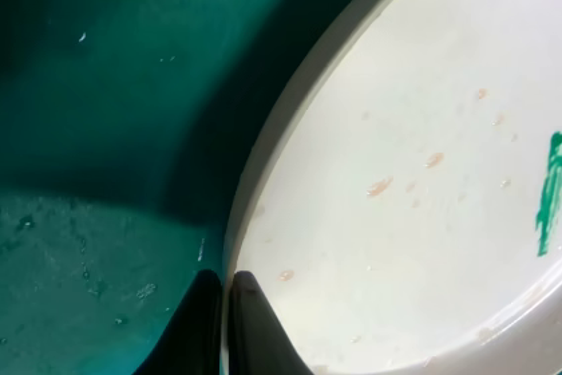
What horizontal-and-vertical displacement aligns the gripper with the plate seen at [436, 165]? Round it. Answer: Right: 6 cm, up: 1 cm
Side offset from my fingertips to the tray seen at [410, 164]? Round it. Answer: Right: 5 cm
What distance along the pointing axis separates the jaws from the tray seen at [410, 164]? Round it. Answer: 3 cm
What's the along-axis gap between the gripper tips and the plate seen at [436, 165]? Round it. Answer: 4 cm
